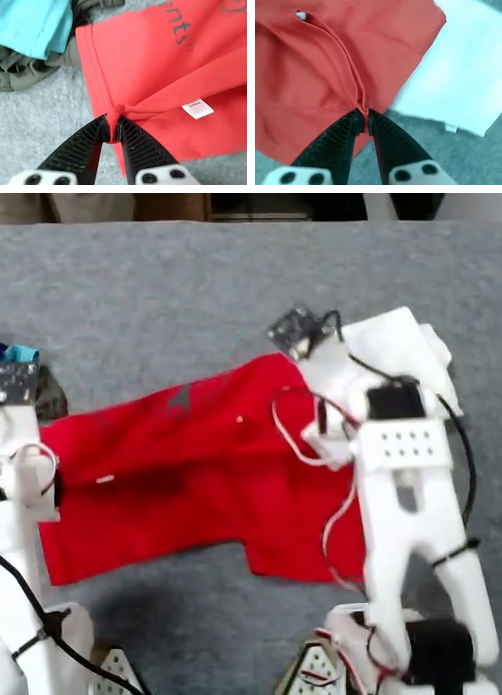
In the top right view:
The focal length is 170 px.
(1) Guess how far the white shirt at (463, 76) is from the lens. Roughly is fine. Write numbers in words.
Solution: One hundred ninety-eight millimetres.
(2) Distance of point (327, 138) from the lens? Roughly is fine. Write numbers in words.
Solution: Ninety-nine millimetres.
(3) Next: point (312, 10) or point (416, 159), which is closer to the camera?
Solution: Point (416, 159).
(4) How far away does point (303, 28) sit from the point where this was shot? Roughly is fine. Write numbers in words.
Solution: One hundred fifty-nine millimetres.
(5) At what distance from the camera does point (261, 178) appear? Roughly is fine. Write numbers in words.
Solution: Two hundred two millimetres.
